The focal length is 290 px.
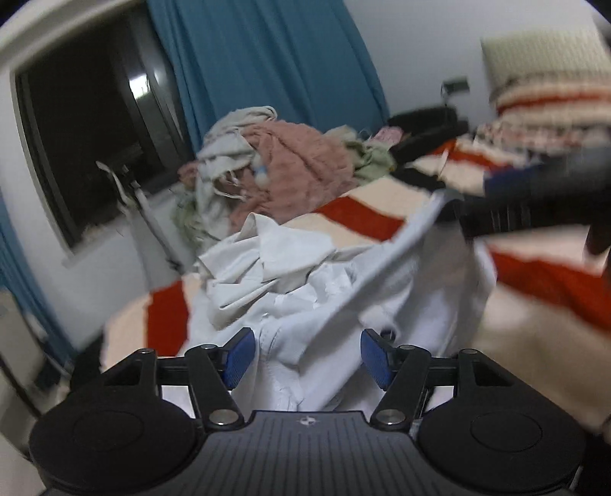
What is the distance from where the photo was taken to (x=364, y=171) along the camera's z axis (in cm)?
130.3

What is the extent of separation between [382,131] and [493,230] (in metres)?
1.662

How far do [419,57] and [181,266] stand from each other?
194.7cm

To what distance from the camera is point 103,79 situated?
3.691 ft

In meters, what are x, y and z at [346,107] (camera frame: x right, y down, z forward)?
(0.264, -1.105, 1.744)

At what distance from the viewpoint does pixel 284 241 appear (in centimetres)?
37.2

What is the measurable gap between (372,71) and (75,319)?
2667mm

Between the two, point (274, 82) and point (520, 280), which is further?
point (274, 82)

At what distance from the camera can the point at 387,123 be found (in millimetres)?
1913

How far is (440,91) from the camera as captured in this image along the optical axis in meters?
1.455

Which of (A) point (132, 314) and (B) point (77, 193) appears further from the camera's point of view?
(B) point (77, 193)

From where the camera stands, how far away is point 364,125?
1.844 meters

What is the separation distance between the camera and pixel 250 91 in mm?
1452

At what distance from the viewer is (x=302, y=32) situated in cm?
144.4

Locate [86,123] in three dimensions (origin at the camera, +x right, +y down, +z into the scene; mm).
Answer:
(-1358, -878, 1167)

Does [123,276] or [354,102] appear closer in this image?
[123,276]

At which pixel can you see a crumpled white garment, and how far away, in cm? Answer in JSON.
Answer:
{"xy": [290, 275], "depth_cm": 32.0}

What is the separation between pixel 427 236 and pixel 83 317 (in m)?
1.866
